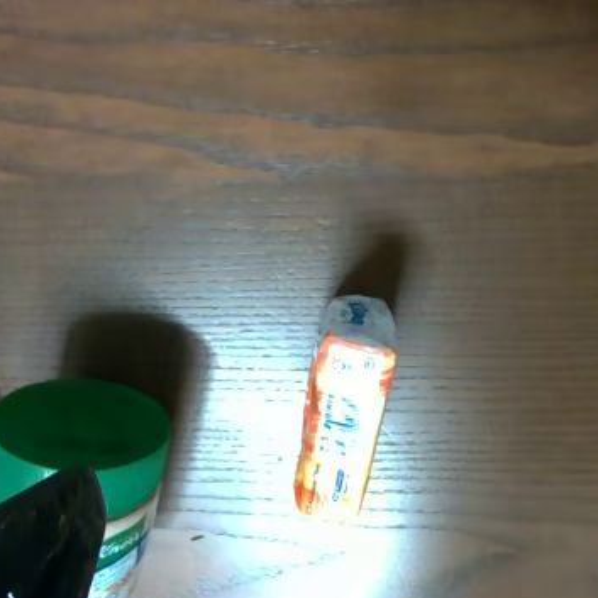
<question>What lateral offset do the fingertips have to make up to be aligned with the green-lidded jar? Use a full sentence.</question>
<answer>The off-center distance of the green-lidded jar from the gripper centerline is 4.5 inches left.</answer>
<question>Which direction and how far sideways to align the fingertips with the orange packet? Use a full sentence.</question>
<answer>The lateral shift required before the jaws line up with the orange packet is 0.2 inches left.</answer>
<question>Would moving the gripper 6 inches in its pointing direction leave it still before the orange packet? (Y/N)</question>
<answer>N</answer>
